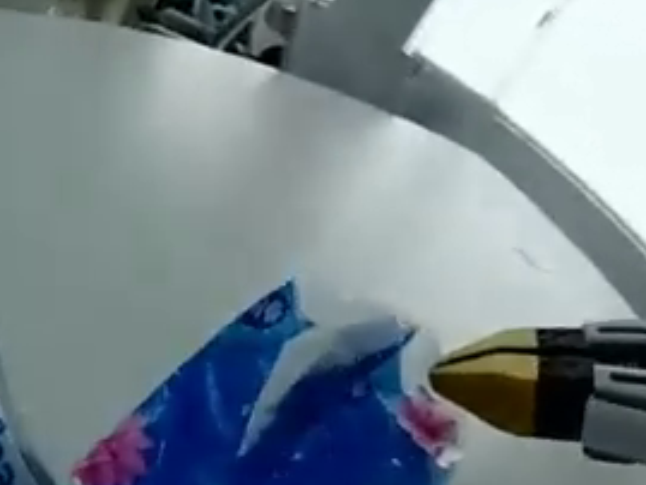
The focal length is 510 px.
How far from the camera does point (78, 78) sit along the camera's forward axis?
45.8 cm

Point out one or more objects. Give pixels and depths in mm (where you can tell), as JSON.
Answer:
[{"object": "white table", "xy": [157, 154], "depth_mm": 395}, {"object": "blue tissue pack", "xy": [274, 457]}]

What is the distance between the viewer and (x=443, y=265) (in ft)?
1.62

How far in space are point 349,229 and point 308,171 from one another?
0.302 ft

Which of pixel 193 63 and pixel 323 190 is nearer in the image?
pixel 323 190

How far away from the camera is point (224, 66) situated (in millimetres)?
706

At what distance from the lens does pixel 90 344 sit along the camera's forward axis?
22.2 cm

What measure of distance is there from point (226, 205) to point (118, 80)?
234 millimetres

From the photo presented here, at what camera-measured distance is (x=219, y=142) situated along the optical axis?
467 mm

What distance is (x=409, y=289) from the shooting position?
415 mm

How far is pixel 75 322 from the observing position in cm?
22.7

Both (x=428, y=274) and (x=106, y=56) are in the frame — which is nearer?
(x=428, y=274)

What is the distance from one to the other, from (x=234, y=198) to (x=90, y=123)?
143 millimetres

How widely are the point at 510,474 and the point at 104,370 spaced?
0.26 m

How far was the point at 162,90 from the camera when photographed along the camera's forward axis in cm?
51.6

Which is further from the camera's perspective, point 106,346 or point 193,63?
point 193,63

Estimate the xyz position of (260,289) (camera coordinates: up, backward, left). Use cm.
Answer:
(-2.9, -31.7, 3.9)

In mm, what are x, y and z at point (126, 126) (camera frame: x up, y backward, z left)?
(107, -414, 167)
